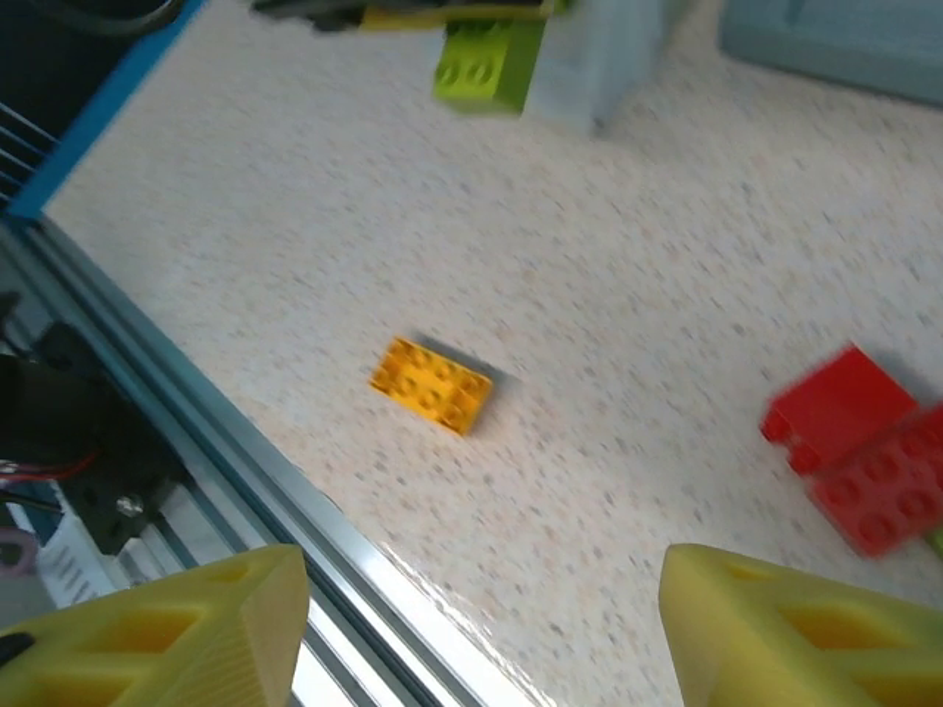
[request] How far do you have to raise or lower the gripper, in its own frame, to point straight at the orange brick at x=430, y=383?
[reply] 6.7 centimetres down
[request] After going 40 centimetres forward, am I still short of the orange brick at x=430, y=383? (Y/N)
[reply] N
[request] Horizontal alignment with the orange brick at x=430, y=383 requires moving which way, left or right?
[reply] left
